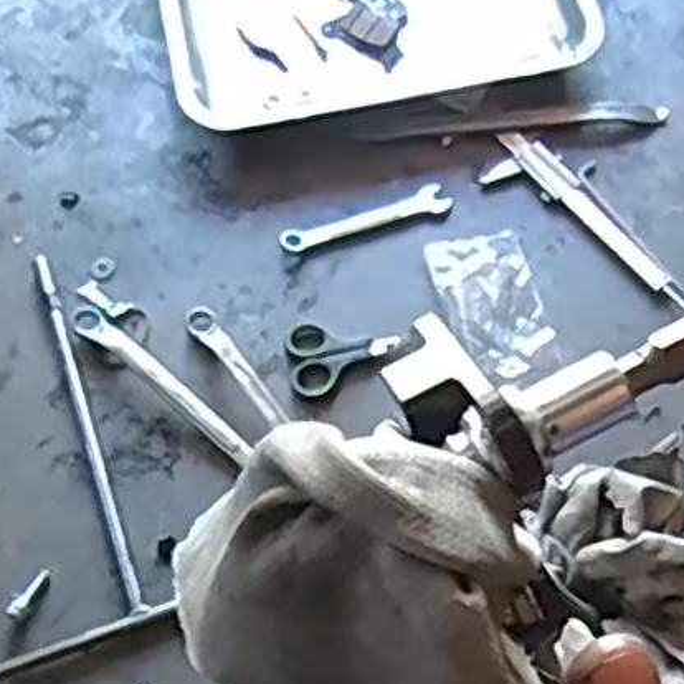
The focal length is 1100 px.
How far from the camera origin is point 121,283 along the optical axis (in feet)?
2.835

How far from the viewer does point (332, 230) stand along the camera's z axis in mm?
866

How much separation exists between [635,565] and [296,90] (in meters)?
0.507

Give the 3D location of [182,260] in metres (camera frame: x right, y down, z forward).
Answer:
(-0.122, -0.062, 0.872)

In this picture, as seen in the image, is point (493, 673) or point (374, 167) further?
point (374, 167)

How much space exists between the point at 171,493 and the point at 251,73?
37.6cm

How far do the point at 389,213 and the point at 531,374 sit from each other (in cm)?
17.4

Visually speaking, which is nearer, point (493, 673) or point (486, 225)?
point (493, 673)

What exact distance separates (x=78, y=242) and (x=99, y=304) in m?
0.059

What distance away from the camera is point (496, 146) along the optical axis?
2.954 ft

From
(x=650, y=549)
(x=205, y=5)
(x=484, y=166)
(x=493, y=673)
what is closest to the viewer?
(x=493, y=673)

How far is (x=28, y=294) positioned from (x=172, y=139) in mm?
177

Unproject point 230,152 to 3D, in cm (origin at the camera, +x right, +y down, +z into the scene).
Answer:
(-8.9, -15.2, 91.9)

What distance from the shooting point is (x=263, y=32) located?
974 millimetres

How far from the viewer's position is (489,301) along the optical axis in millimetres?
828

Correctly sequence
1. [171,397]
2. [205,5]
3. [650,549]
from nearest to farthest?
[650,549] < [171,397] < [205,5]

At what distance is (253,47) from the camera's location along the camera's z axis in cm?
96.6

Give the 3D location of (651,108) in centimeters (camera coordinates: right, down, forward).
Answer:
(25.5, -19.2, 90.2)

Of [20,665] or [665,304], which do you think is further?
[665,304]

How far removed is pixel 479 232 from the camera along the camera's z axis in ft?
2.837

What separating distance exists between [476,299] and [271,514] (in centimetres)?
66.4

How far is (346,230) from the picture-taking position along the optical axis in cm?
86.5

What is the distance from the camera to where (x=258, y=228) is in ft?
2.889
